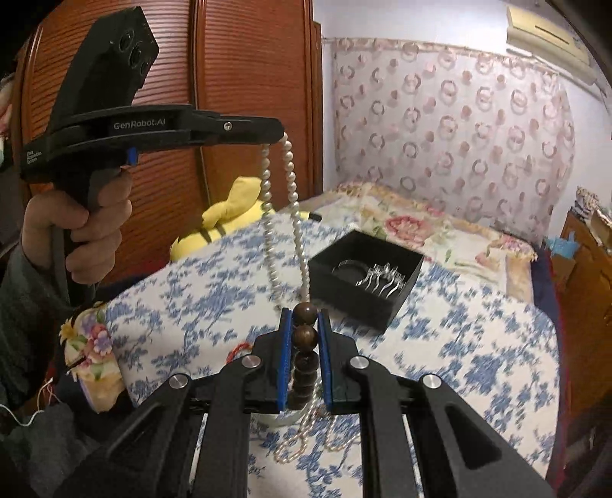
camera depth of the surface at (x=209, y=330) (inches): 11
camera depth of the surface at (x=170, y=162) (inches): 29
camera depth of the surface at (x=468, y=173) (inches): 61
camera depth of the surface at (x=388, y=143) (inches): 74
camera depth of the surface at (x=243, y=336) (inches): 11
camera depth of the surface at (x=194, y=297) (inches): 13
